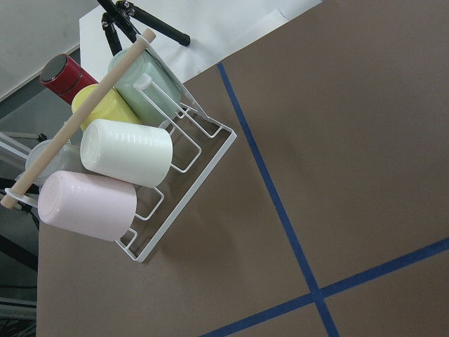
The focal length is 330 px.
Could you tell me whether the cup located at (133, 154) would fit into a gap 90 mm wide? Yes
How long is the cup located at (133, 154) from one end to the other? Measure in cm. Looks like 9.9 cm.
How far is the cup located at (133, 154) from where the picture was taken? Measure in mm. Estimated at 361 mm.
